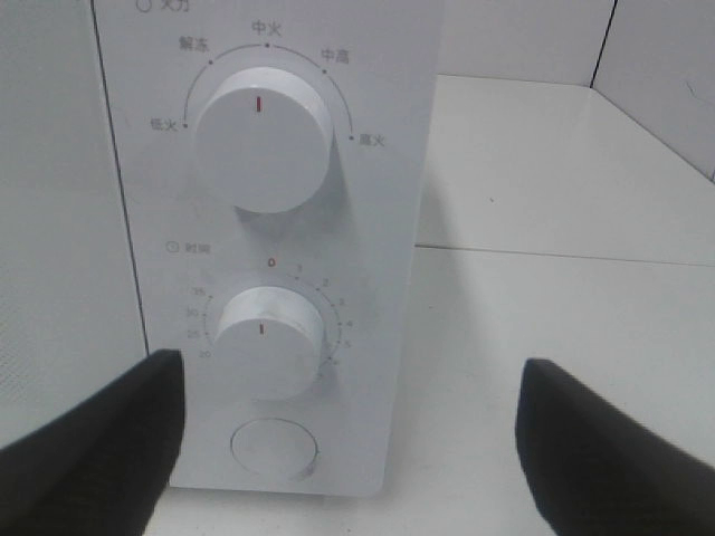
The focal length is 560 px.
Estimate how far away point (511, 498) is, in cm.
27.0
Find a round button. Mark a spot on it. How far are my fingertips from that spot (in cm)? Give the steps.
Where the fingertips would meet: pixel (358, 392), depth ≈ 12.0 cm
Round button: pixel (274, 449), depth ≈ 23.4 cm
Ahead = object depth - fingertip depth = 23.4 - 12.0 = 11.4 cm
Right of the fingertips ≈ -3.5 cm
Down from the fingertips ≈ 5.3 cm
Straight-line distance = sqrt(ahead^2 + right^2 + down^2) = sqrt(11.4^2 + (-3.5)^2 + 5.3^2) = 13.0 cm
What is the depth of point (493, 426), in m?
0.309
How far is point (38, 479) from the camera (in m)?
0.067
